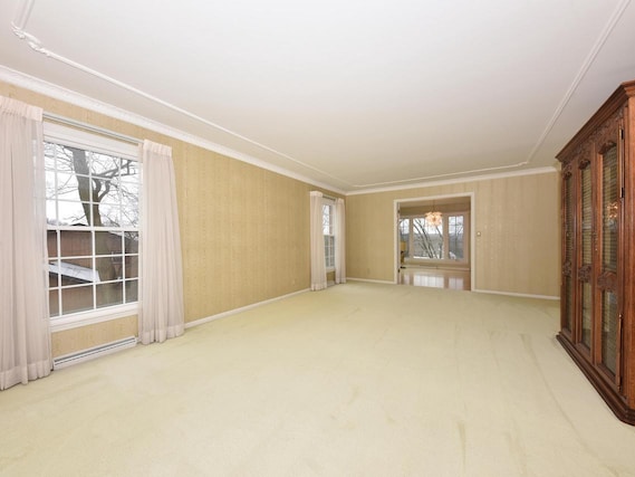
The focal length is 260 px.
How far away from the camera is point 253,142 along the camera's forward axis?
381 centimetres

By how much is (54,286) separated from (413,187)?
690cm

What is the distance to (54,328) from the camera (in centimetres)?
238

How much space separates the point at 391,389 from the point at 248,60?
2.91 meters

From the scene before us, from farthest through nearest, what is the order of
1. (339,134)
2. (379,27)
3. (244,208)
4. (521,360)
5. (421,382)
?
(244,208), (339,134), (521,360), (421,382), (379,27)

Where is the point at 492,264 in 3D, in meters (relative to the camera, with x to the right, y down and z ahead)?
(3.95, 0.57, 5.84)

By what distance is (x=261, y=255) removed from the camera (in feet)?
15.6

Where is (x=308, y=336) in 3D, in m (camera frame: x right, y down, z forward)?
(-0.12, 1.23, 3.20)

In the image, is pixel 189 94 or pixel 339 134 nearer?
pixel 189 94

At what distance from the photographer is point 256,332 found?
3348 mm

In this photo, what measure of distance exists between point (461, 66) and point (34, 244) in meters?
3.99

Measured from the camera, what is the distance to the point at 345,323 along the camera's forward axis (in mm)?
3711

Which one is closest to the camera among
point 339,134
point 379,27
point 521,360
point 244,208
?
point 379,27

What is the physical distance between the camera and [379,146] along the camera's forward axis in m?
4.07

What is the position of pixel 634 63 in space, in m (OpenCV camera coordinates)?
(2.62, -1.45, 2.17)

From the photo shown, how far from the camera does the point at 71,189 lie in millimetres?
2593

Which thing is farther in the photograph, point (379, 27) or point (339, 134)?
point (339, 134)

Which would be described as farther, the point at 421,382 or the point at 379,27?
the point at 421,382

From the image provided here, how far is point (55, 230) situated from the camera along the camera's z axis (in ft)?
8.11

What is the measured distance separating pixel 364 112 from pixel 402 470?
311cm

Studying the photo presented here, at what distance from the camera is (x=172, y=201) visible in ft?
10.4

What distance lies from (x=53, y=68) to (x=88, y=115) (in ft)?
1.75

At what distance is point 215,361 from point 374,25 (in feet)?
10.3
